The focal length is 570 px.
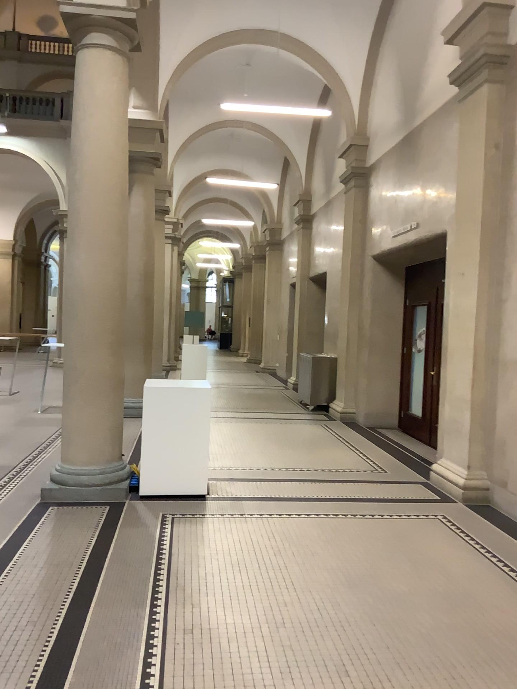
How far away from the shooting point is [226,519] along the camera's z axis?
14.9ft

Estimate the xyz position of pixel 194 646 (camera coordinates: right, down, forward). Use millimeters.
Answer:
(-310, 1509, 2801)

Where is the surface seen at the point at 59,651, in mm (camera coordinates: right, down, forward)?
(-932, 1479, 2697)

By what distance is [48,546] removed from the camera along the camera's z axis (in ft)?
12.7

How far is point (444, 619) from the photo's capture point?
10.4 ft

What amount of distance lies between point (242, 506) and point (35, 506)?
66.0 inches

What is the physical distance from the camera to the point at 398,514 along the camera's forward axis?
4.88m

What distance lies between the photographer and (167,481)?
4824mm

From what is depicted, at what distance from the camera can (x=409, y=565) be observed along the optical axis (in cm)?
385

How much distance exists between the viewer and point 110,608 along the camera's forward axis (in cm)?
311

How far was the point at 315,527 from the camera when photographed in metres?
4.47

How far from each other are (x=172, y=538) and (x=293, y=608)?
1210mm

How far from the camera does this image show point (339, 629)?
300 centimetres

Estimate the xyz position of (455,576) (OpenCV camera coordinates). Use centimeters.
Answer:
(128, 155, 373)
